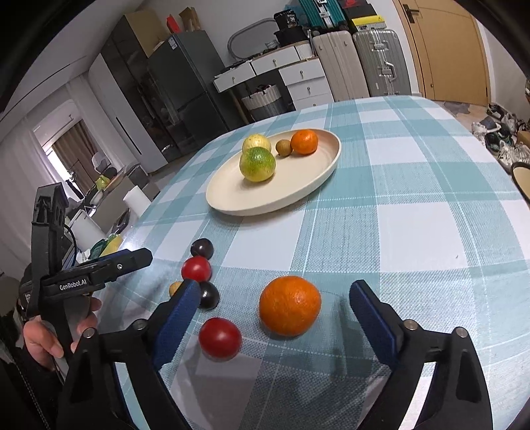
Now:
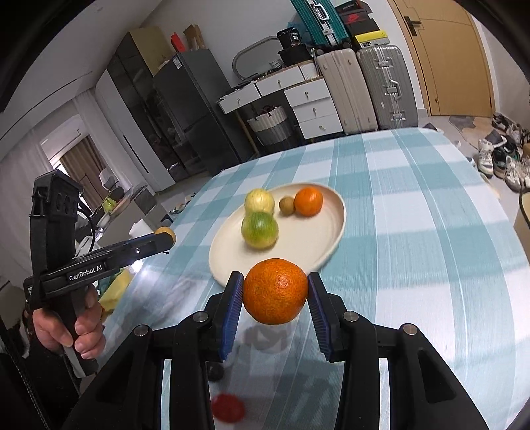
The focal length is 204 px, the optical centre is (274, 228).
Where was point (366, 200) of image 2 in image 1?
[359, 143]
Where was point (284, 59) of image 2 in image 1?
[280, 39]
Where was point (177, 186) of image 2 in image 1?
[170, 166]
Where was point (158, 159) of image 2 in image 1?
[151, 140]
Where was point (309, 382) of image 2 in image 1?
hidden
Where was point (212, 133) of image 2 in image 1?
[205, 112]
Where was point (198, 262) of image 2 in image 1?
[193, 206]
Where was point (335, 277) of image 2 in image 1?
[334, 197]
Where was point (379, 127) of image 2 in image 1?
hidden
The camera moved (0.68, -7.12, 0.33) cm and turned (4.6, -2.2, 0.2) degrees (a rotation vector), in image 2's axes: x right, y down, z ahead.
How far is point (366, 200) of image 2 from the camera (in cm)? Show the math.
Same point in image 1: (359, 143)
Lens distortion: too large to triangulate
Estimated depth ≈ 28.2 cm
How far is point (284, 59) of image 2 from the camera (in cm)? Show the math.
Same point in image 1: (280, 39)
Lens distortion: too large to triangulate
Estimated depth ≈ 132.3 cm
